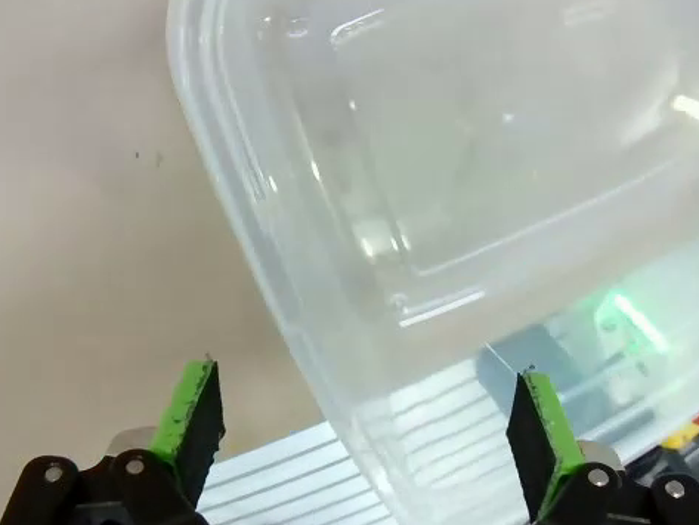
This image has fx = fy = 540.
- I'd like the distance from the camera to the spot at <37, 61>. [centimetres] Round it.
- 16 centimetres.
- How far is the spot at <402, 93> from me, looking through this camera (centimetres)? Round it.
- That's 20 centimetres.
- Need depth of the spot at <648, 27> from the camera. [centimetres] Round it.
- 22 centimetres or so.
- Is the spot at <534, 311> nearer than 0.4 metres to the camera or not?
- Yes
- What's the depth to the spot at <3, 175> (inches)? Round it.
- Roughly 7 inches.
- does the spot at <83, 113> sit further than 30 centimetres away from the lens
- No
